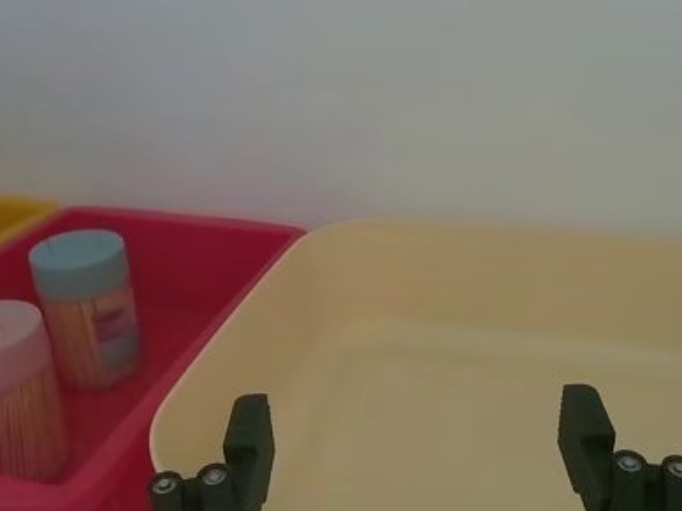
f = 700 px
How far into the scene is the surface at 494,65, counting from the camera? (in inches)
Estimated at 15.2 in.
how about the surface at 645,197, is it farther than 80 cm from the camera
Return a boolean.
false
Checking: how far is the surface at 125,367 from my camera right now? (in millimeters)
The camera is 409 mm from the surface at 125,367.
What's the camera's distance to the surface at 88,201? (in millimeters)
Maybe 504 mm.
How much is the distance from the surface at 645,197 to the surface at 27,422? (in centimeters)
My estimate is 34.5 cm.
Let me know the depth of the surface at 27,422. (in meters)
Its depth is about 0.321 m.
